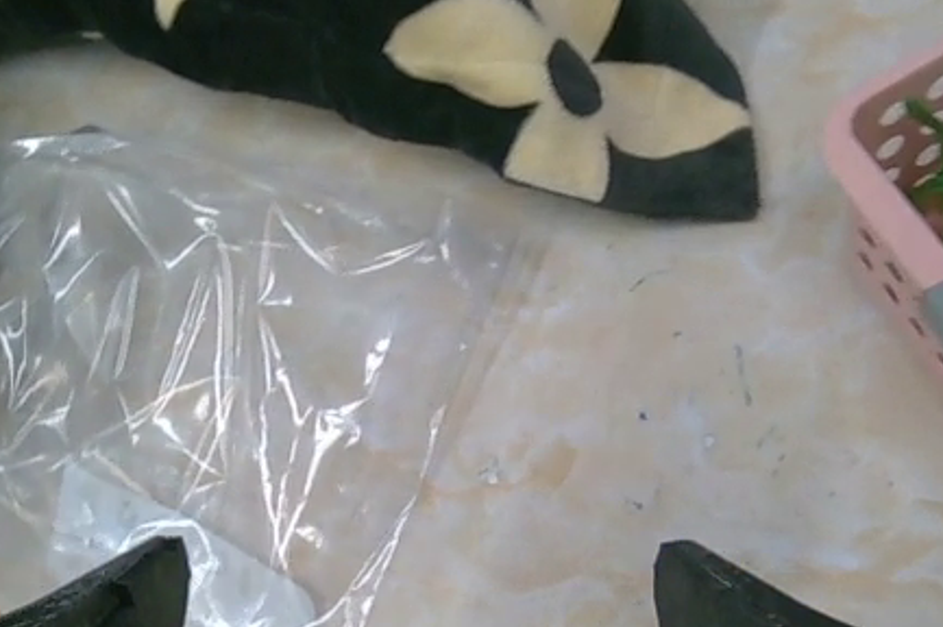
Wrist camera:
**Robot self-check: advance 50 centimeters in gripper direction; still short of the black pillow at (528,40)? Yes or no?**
No

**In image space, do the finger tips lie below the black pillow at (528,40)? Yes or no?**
Yes

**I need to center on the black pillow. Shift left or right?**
Right

